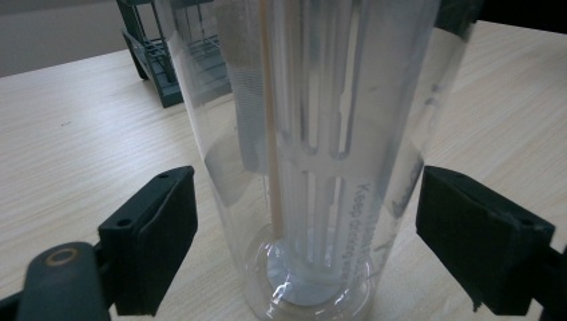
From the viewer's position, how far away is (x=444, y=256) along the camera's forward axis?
84 mm

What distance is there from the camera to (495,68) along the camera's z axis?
365 mm

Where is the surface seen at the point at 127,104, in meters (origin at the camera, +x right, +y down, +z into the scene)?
(-0.167, -0.059, 0.311)

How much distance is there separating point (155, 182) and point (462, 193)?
0.086 m

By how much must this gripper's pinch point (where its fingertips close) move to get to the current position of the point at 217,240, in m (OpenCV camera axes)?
(-0.049, 0.040, 0.056)

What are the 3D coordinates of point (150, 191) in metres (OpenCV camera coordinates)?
(-0.036, 0.009, 0.079)

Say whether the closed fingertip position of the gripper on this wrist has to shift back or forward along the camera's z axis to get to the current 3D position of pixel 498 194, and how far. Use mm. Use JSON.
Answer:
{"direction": "back", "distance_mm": 37}

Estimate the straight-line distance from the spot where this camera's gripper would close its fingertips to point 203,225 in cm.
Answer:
9.4

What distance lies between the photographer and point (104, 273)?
61mm

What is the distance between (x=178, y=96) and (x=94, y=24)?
1.441 metres

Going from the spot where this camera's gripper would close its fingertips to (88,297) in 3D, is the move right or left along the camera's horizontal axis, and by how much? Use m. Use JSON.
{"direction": "left", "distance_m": 0.043}

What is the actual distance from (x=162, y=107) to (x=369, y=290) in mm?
263

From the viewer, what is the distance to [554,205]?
18.3cm

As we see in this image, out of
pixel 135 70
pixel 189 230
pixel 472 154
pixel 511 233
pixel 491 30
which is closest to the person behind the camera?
pixel 511 233

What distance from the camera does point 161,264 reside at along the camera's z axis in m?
0.074

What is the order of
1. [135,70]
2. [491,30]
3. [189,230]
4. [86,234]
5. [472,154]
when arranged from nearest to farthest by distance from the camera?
1. [189,230]
2. [86,234]
3. [472,154]
4. [135,70]
5. [491,30]

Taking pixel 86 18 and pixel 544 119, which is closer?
pixel 544 119

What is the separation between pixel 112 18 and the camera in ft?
4.548

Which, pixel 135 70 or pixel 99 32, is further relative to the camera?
pixel 99 32

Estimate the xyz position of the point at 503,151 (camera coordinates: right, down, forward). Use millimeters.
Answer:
(177, -7, 229)

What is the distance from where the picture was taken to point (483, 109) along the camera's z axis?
0.285 metres

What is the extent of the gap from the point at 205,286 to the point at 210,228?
0.122ft

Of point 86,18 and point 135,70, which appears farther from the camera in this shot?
point 86,18

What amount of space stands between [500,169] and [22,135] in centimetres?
40.6

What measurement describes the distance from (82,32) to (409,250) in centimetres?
170.1

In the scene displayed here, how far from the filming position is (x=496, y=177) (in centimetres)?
20.5

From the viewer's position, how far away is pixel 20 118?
0.294 meters
